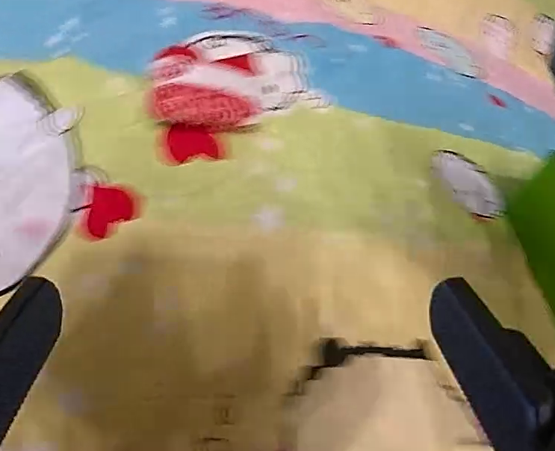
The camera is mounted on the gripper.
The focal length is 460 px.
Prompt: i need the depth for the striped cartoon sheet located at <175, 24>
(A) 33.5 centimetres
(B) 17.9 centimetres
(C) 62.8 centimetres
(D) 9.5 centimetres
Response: A

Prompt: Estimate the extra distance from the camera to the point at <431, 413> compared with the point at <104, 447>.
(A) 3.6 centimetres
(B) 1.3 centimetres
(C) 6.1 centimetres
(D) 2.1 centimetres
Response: C

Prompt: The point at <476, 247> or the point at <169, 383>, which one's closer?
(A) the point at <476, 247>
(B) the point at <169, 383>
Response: B

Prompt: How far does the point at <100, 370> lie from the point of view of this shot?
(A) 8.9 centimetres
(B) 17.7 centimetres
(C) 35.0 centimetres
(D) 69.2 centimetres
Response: B

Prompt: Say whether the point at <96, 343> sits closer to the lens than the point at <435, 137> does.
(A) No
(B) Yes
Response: B

